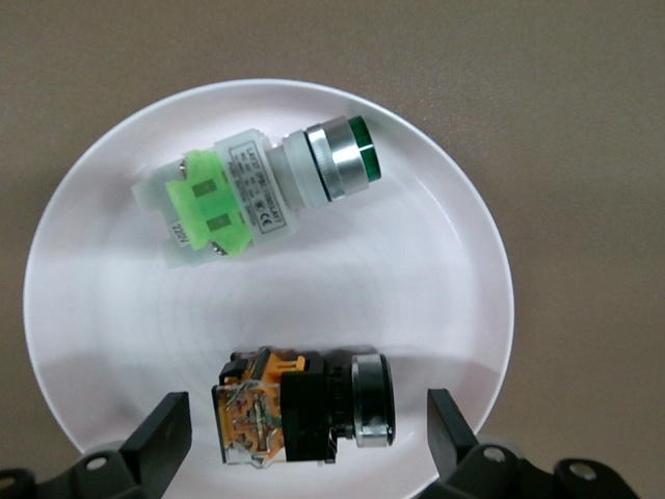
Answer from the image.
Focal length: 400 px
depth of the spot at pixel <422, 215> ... 16 cm.
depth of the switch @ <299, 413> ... 15 cm.
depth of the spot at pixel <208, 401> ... 18 cm.
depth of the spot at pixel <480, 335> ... 16 cm.
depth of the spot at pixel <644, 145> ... 16 cm.
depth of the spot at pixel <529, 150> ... 16 cm.
